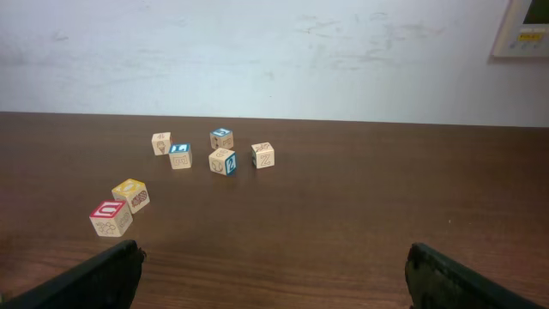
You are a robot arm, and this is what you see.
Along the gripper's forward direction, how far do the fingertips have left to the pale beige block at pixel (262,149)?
Roughly 336 mm ahead of the tips.
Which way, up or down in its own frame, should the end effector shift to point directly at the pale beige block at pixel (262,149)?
Go down.
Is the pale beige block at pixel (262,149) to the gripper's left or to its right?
I'd say left.
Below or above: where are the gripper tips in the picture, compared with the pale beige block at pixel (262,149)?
The gripper tips appear below the pale beige block at pixel (262,149) in the picture.
